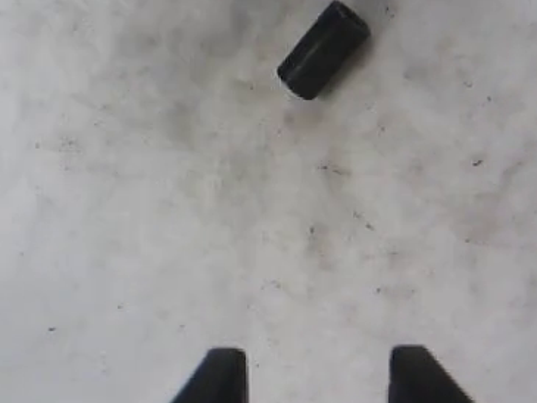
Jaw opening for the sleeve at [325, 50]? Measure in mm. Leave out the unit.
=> 19
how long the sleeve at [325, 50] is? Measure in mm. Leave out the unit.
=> 36
